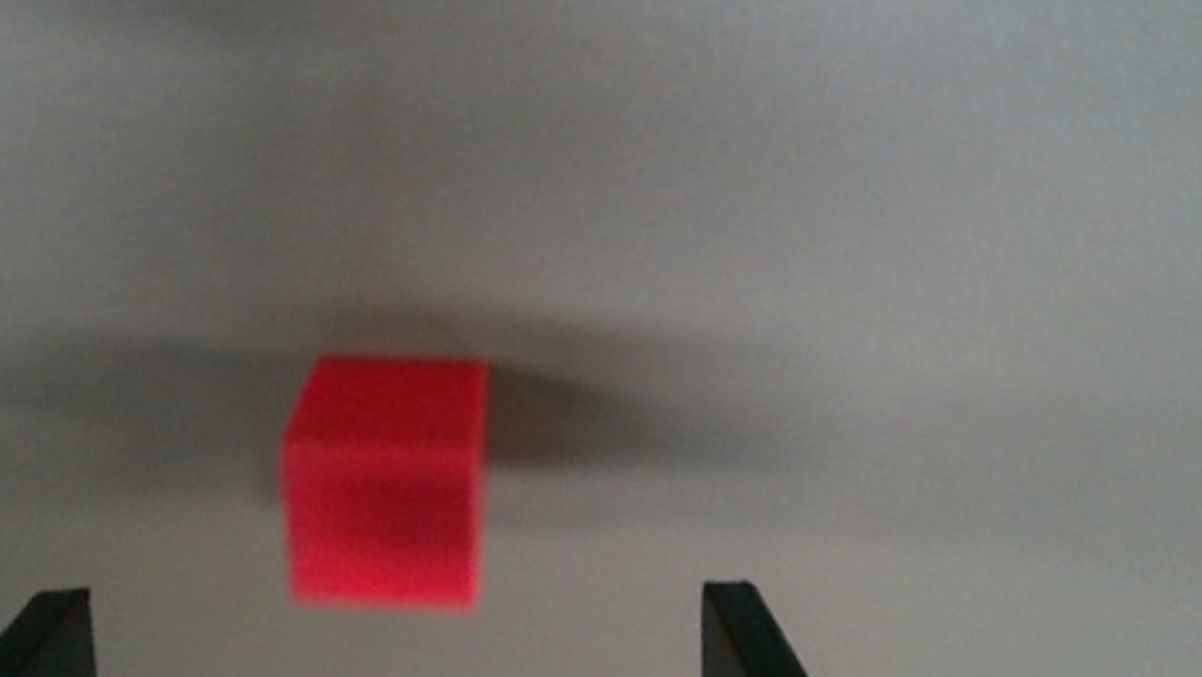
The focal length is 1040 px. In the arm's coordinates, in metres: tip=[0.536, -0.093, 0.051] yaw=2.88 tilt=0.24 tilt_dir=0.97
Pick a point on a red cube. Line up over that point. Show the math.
Red cube: at (387, 430)
Spot straight below the gripper: (416, 517)
Gap right in the picture: about -0.006 m
Gap up in the picture: about 0.014 m
Picture right, in the arm's axes = (cos(yaw), sin(yaw)) = (cos(2.88), sin(2.88)) = (-0.966, 0.259)
Picture up, in the arm's axes = (-sin(yaw), cos(yaw)) = (-0.259, -0.966)
Move = gap right * picture right + gap up * picture up = -0.006 * (-0.966, 0.259) + 0.014 * (-0.259, -0.966) = (0.002, -0.015) m
Goal = tip + move = (0.536, -0.093) + (0.002, -0.015) = (0.538, -0.108) m
Distance to move = sqrt(0.002^2 + (-0.015)^2) = 0.015 m
Lined up already (within 0.02 m)? 0.015 < 0.02, so yes
